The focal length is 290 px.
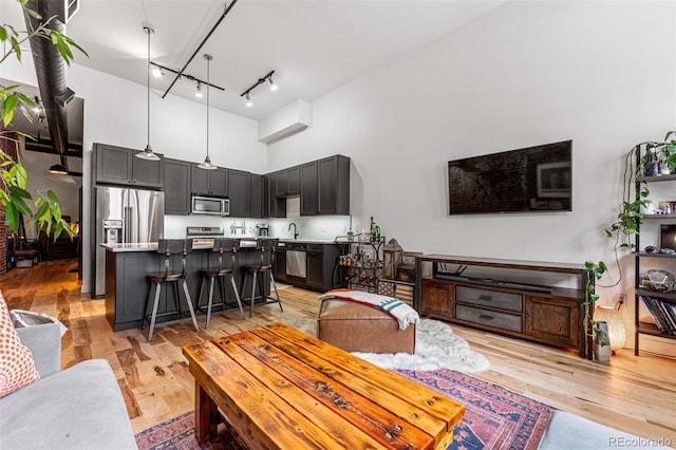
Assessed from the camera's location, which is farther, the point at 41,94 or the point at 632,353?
the point at 41,94

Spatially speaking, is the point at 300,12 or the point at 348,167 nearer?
the point at 300,12

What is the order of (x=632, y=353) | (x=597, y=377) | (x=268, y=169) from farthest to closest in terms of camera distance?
(x=268, y=169), (x=632, y=353), (x=597, y=377)

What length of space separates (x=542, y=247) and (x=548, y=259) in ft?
0.46

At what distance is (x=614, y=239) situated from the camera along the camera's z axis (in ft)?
9.53

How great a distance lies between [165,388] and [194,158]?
5275 mm

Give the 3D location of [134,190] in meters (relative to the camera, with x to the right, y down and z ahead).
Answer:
(-3.48, -0.59, 5.03)

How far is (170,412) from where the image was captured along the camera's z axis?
1.83 m

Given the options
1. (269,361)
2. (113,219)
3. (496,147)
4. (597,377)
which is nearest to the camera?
(269,361)

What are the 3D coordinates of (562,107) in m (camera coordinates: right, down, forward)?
(2.47, -1.30, 3.24)

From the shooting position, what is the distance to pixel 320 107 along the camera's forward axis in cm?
606

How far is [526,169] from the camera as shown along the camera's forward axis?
11.2 ft

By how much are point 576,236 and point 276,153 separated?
601cm

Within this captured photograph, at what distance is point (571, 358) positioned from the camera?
2.61 meters

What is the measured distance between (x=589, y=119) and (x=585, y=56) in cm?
68

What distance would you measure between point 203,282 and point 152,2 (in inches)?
137

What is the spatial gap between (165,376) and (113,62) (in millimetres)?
5179

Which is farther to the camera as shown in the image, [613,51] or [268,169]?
[268,169]

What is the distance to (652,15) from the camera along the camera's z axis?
2764 mm

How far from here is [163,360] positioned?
2.53 metres

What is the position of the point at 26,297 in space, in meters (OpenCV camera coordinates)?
(-4.85, 1.13, 4.59)

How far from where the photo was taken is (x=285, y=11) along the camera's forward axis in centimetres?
372

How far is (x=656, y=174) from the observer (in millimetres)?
2541
